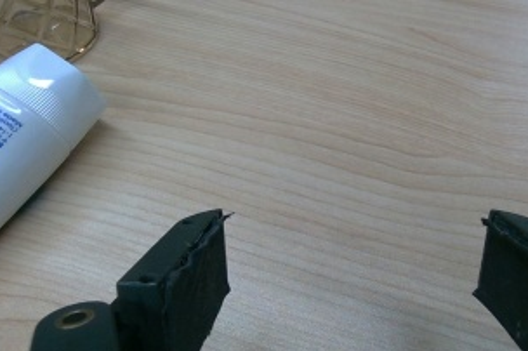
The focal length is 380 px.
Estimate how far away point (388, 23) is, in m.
0.228
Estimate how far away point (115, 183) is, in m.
0.161
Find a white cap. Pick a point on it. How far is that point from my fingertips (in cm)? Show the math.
Where the fingertips would meet: at (350, 230), depth ≈ 11.2 cm
White cap: at (35, 77), depth ≈ 14.3 cm
Forward = object depth - fingertip depth = 14.3 - 11.2 = 3.1 cm
Right of the fingertips ≈ -11.8 cm
Down from the fingertips ≈ -5.6 cm
Straight-line distance = sqrt(forward^2 + right^2 + down^2) = sqrt(3.1^2 + (-11.8)^2 + (-5.6)^2) = 13.4 cm
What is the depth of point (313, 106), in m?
0.187
